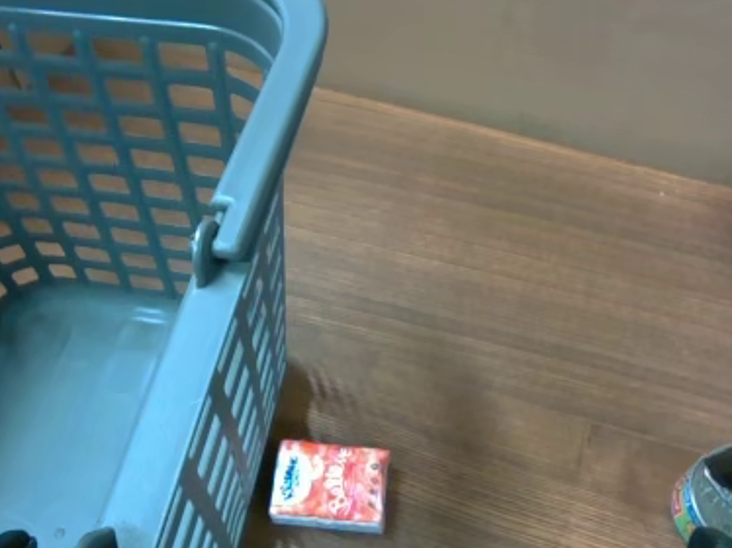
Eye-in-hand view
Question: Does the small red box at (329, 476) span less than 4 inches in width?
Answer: yes

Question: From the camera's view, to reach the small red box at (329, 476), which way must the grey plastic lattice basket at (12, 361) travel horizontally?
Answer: right

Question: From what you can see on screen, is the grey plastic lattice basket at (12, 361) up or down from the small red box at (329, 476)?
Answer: up

